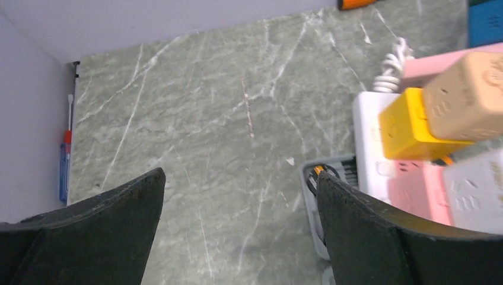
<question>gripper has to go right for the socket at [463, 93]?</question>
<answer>Yes</answer>
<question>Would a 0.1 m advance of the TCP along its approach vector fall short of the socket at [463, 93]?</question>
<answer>No</answer>
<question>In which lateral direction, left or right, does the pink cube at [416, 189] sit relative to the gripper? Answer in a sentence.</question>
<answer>Relative to the end effector, the pink cube at [416, 189] falls on the right.</answer>
